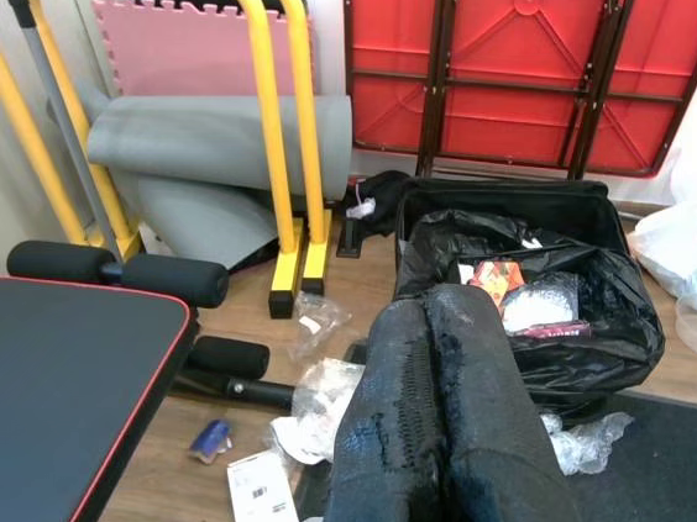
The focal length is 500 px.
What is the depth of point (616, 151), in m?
1.356
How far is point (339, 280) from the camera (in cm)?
129.7
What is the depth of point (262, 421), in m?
0.971
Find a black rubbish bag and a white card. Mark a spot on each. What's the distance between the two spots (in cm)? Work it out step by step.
Black rubbish bag: pixel (566, 372), depth ≈ 92.8 cm
White card: pixel (262, 499), depth ≈ 84.3 cm
Difference across the image ≈ 57.9 cm
Depth difference = 92.8 − 84.3 = 8.5 cm
Total distance = √(difference across the image² + depth difference²) = √(57.9² + 8.5²) = 58.5 cm
